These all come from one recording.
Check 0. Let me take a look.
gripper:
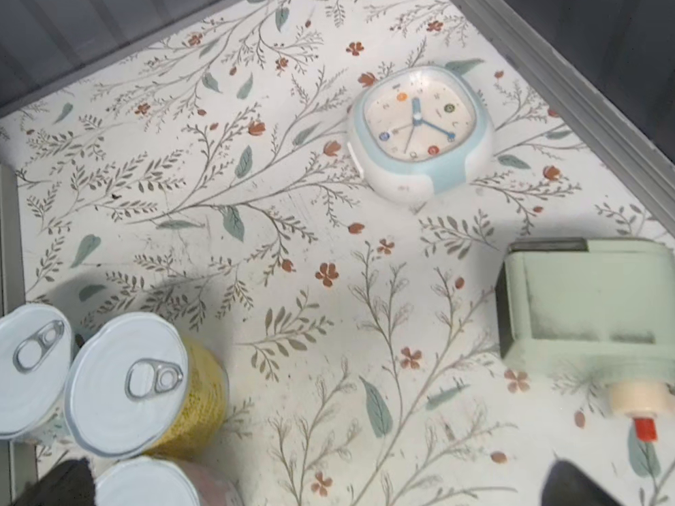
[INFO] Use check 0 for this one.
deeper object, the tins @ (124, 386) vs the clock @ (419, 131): the clock
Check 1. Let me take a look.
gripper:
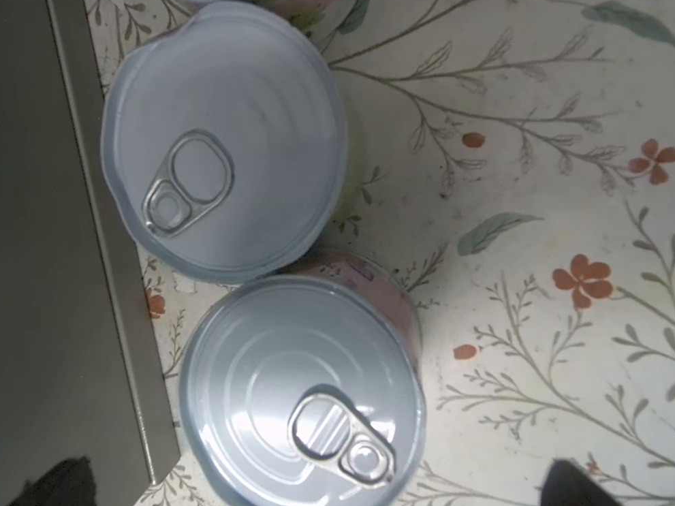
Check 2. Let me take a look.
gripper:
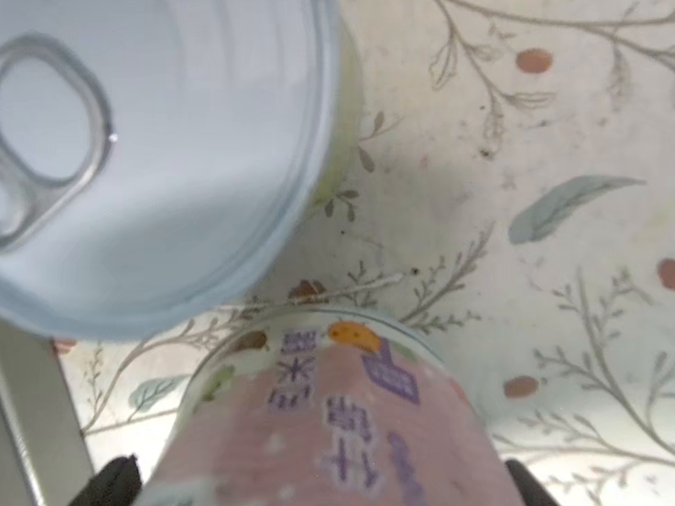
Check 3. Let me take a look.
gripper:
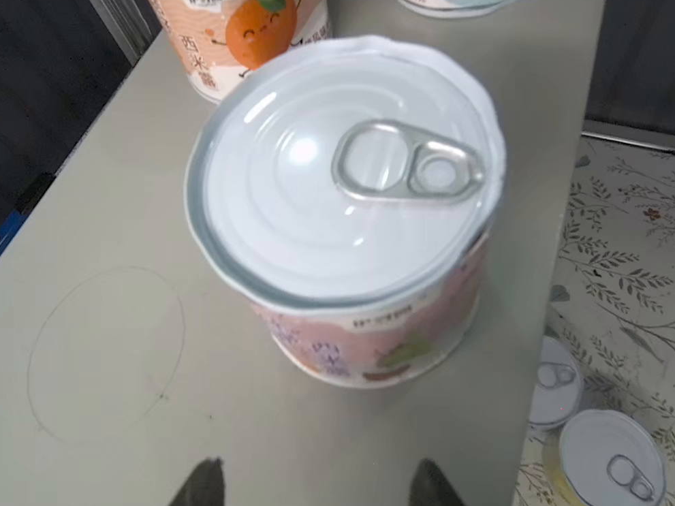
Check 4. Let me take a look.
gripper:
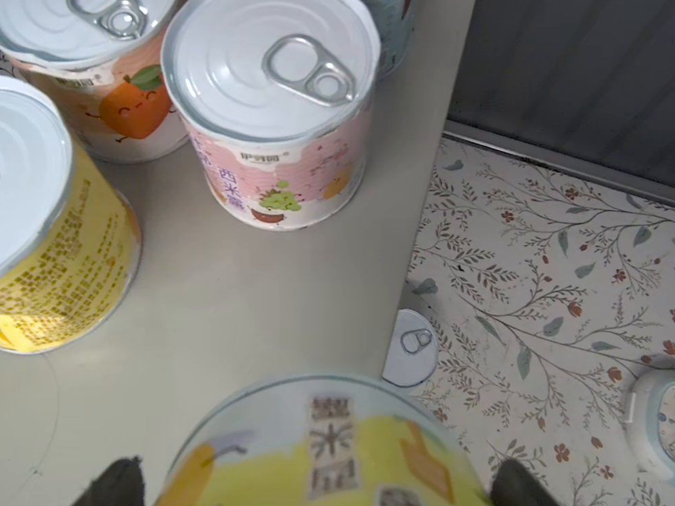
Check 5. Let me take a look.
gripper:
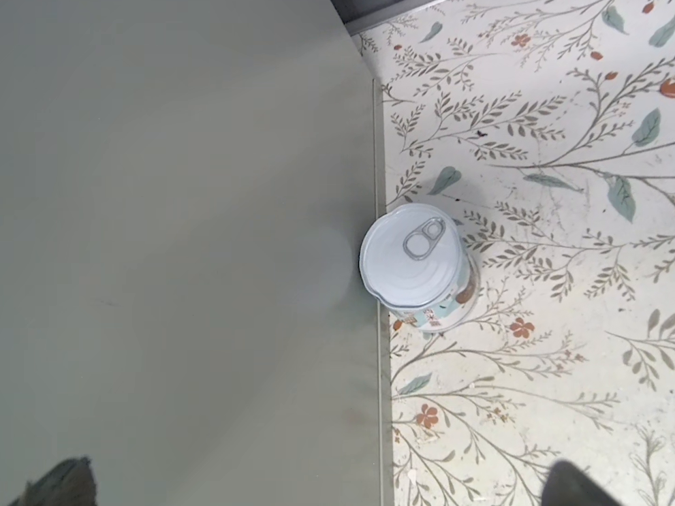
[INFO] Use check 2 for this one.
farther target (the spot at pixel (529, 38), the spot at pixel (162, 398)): the spot at pixel (162, 398)
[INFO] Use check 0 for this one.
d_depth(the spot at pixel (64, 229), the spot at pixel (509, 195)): 0.056 m
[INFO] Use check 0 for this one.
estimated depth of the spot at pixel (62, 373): 0.265 m
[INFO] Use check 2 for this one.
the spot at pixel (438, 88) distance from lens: 0.114 m
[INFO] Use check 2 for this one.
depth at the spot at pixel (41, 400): 0.136 m
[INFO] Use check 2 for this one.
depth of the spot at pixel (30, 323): 0.069 m
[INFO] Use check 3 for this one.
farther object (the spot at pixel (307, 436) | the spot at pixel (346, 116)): the spot at pixel (307, 436)
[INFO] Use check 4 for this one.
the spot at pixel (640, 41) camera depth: 0.478 m
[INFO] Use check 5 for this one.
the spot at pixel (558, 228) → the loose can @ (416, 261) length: 0.115 m
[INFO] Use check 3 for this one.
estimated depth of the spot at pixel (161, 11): 0.171 m
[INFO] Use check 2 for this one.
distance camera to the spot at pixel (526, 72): 0.111 m
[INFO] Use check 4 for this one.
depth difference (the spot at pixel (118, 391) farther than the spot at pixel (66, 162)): 0.036 m
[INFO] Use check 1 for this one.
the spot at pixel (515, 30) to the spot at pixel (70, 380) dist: 0.201 m
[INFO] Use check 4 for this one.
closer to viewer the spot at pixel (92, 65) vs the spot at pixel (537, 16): the spot at pixel (92, 65)
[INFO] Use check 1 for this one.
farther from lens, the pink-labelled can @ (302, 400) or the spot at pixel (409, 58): the spot at pixel (409, 58)
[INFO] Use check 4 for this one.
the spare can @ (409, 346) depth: 0.475 m
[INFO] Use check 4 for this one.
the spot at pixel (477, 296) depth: 0.559 m
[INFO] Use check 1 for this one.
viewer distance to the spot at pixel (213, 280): 0.136 m
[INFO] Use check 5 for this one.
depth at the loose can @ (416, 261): 0.325 m
